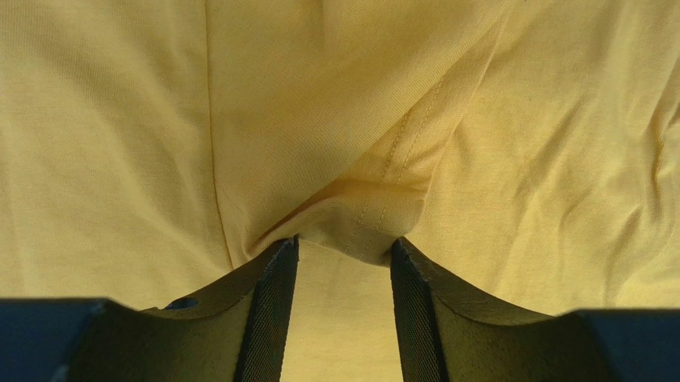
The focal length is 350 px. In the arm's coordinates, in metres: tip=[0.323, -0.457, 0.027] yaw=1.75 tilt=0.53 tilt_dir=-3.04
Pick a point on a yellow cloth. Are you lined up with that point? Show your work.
Yellow cloth: at (223, 126)
Spot straight below the gripper: (343, 238)
Error right in the image: about -0.047 m
Error up in the image: about 0.047 m
Image right, in the arm's axes = (cos(yaw), sin(yaw)) = (cos(1.75), sin(1.75)) = (-0.178, 0.984)
Image up, in the arm's axes = (-sin(yaw), cos(yaw)) = (-0.984, -0.178)
Move = error right * image right + error up * image up = -0.047 * (-0.178, 0.984) + 0.047 * (-0.984, -0.178) = (-0.038, -0.055) m
Target = tip + move = (0.323, -0.457) + (-0.038, -0.055) = (0.285, -0.512) m
Distance to move = sqrt((-0.038)^2 + (-0.055)^2) = 0.067 m
Lined up (within 0.02 m)? 0.067 >= 0.02, so no
